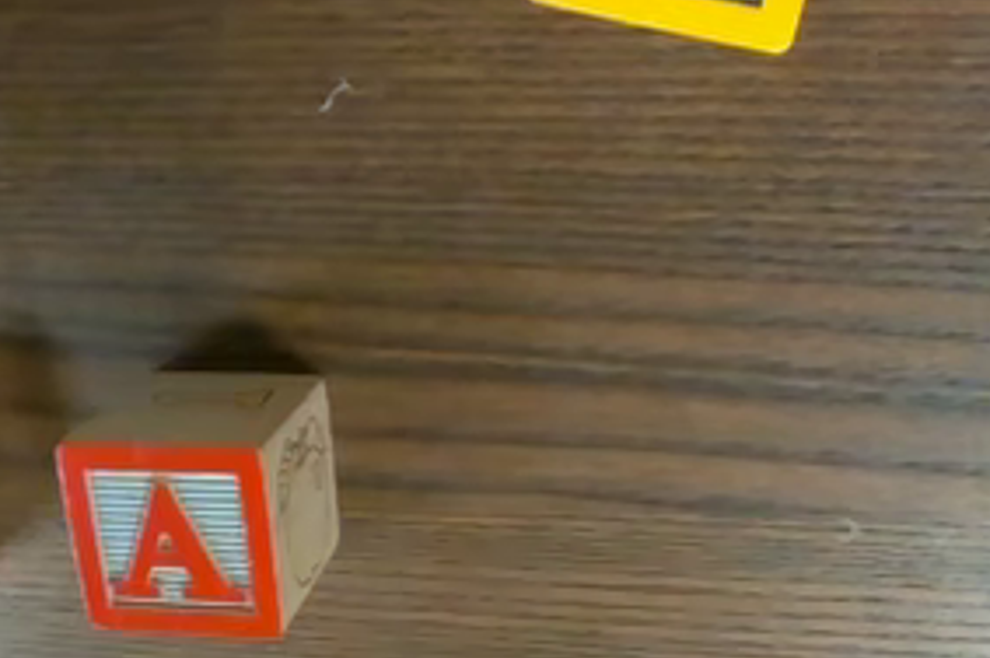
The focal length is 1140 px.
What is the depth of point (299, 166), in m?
0.167
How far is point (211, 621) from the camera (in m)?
0.164
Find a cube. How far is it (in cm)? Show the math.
Position in the image: (201, 474)
Opposite edges: (64, 504), (334, 504)
Apparent size = 334 − 64 = 270 px
Physical size ≈ 4.0 cm
Depth = focal length × physical size ÷ apparent size = 1140 × 4.0 ÷ 270 = 16.9 cm
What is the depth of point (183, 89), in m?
0.165
